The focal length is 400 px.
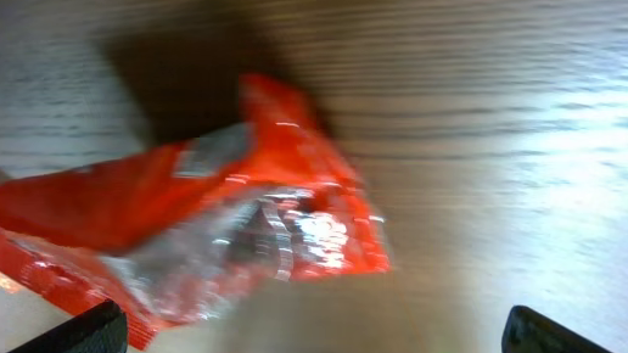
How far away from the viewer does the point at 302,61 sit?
0.449ft

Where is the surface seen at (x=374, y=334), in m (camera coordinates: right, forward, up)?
(0.039, 0.257, -0.103)

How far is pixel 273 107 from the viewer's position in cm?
13.2

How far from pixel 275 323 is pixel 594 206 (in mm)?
199

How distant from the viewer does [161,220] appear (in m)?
0.127

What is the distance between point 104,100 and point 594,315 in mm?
261

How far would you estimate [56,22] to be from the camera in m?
0.142

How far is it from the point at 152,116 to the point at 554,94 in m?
0.150

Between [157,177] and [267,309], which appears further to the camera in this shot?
[267,309]

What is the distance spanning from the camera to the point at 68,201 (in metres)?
0.133

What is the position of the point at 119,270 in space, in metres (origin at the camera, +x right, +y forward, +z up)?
(-0.063, 0.128, -0.031)

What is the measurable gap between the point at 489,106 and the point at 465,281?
106 millimetres

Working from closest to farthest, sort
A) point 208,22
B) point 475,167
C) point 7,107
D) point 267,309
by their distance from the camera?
point 208,22 → point 475,167 → point 7,107 → point 267,309

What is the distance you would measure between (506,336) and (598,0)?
0.311 ft

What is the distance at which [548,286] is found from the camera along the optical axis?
0.643 feet

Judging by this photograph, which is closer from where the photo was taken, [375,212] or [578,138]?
[578,138]

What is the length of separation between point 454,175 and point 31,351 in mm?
143

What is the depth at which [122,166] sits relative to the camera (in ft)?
0.459

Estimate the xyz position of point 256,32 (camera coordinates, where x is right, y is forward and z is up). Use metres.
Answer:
(-0.019, 0.132, 0.048)

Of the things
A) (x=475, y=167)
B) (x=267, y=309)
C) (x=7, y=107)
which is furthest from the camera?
(x=267, y=309)

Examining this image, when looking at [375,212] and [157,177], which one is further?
[375,212]

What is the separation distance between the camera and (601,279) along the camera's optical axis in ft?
0.610

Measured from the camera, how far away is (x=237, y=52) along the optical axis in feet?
0.455
